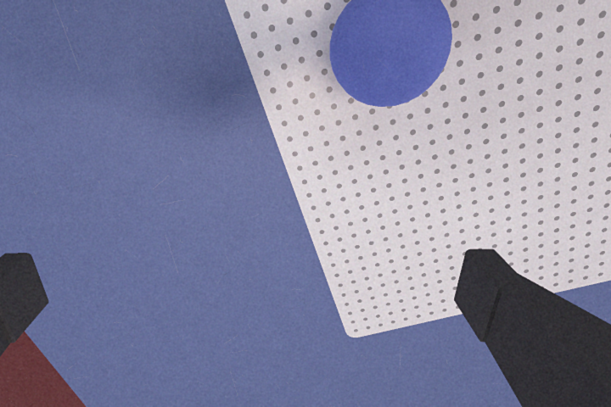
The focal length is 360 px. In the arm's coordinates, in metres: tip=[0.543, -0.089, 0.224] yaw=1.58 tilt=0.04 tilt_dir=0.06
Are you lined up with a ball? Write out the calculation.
Ball: at (389, 49)
Spot straight below the gripper: (266, 121)
Gap right in the picture ≈ 0.055 m
Gap up in the picture ≈ 0.045 m
Picture right, in the arm's axes = (cos(yaw), sin(yaw)) = (cos(1.58), sin(1.58)) = (-0.009, 1.000)
Picture up, in the arm's axes = (-sin(yaw), cos(yaw)) = (-1.000, -0.009)
Move = gap right × picture right + gap up × picture up = 0.055 × (-0.009, 1.000) + 0.045 × (-1.000, -0.009) = (-0.045, 0.055) m
New position = tip + move = (0.543, -0.089) + (-0.045, 0.055) = (0.498, -0.034) m
Length of the move = √((-0.045)² + 0.055²) = 0.071 m
Lined up (within 0.02 m)? 0.071 ≥ 0.02, so no
